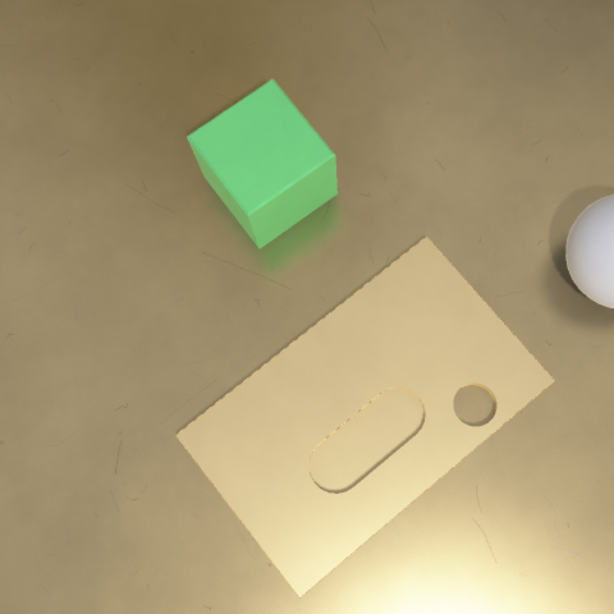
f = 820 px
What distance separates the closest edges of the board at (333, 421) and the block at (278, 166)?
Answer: 2.3 inches
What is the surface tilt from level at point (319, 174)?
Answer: 89°
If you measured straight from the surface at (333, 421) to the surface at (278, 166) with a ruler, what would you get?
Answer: 5.8 inches
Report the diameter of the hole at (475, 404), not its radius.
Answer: 1.0 inches
